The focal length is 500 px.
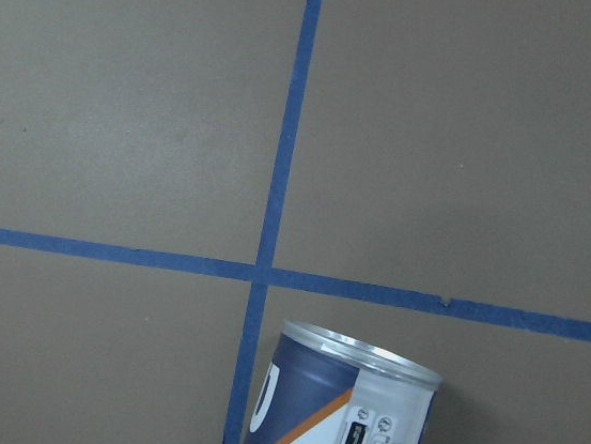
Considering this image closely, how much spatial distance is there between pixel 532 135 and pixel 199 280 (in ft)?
0.68

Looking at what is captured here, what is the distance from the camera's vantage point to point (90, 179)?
1.059 feet

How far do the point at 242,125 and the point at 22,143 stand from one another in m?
0.15

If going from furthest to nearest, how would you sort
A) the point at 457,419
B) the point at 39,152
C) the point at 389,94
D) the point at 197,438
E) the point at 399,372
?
the point at 39,152, the point at 389,94, the point at 197,438, the point at 457,419, the point at 399,372

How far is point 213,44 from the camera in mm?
327

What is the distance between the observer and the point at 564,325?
0.833 ft

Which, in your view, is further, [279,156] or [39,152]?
[39,152]

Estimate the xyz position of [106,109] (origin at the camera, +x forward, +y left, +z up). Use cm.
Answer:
(33.1, 12.6, 7.5)

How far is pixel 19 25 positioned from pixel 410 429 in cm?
37.4

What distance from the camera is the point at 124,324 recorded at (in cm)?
29.8

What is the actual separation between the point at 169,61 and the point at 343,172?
0.463 feet

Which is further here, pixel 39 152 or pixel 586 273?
pixel 39 152

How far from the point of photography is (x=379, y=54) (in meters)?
0.30

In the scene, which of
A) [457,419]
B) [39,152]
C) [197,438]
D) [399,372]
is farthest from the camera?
[39,152]

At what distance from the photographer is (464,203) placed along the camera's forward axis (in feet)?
0.91

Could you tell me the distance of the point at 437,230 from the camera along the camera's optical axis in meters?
0.28

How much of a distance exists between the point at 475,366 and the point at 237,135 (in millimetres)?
190

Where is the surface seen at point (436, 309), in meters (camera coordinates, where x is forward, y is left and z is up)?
(0.267, -0.076, -0.047)

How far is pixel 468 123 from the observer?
0.28 metres

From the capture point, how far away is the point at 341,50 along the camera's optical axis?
0.31 meters

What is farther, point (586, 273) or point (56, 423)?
point (56, 423)

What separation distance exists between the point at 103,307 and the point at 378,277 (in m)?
0.17

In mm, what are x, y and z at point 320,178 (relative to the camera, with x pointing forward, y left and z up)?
(295, -15, 26)
